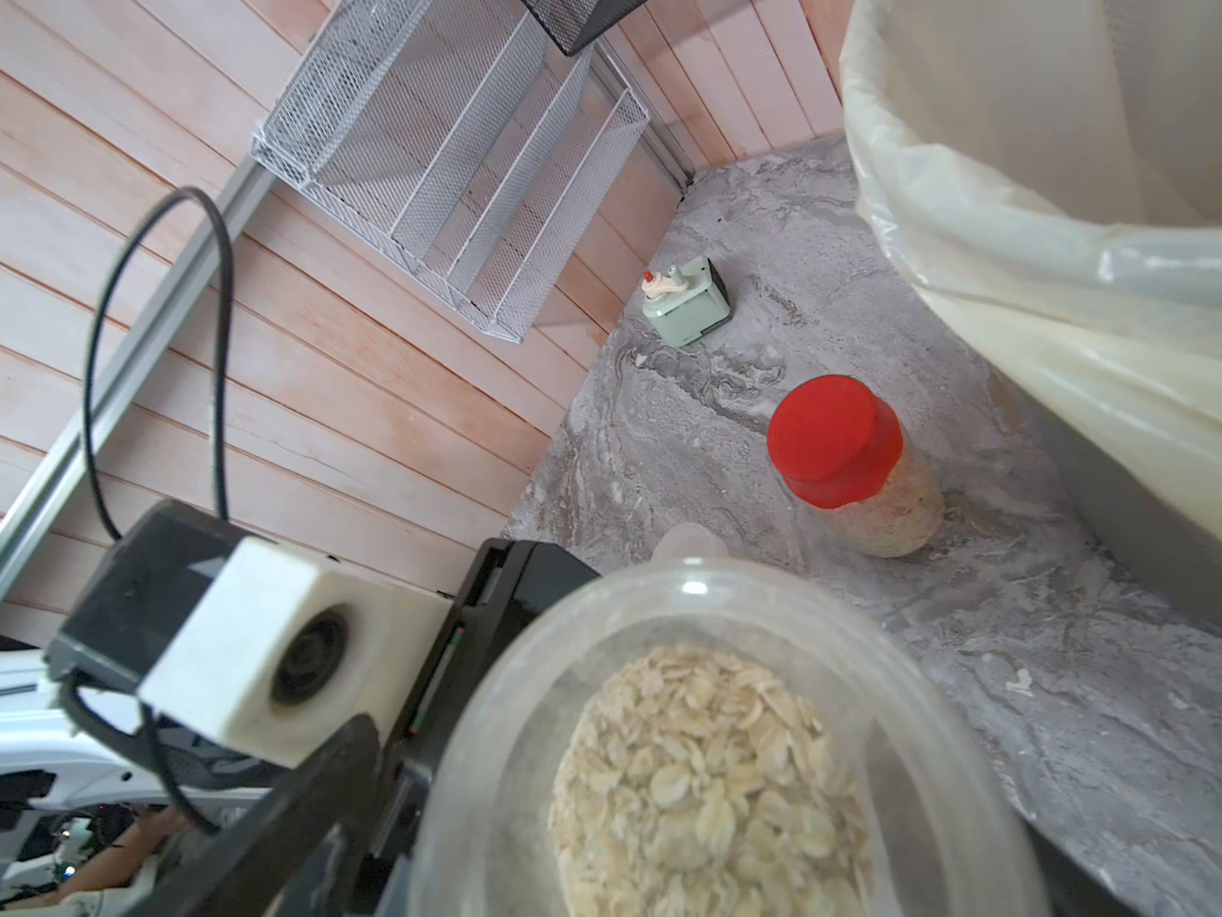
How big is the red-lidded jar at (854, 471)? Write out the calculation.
Actual size ≈ 13.1 cm
Edge pixels: (799, 386), (908, 553)
Size in the image = √((908 - 799)² + (553 - 386)²) = 199 px
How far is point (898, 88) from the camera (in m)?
0.147
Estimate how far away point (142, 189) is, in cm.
49.5
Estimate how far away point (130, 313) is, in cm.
51.5
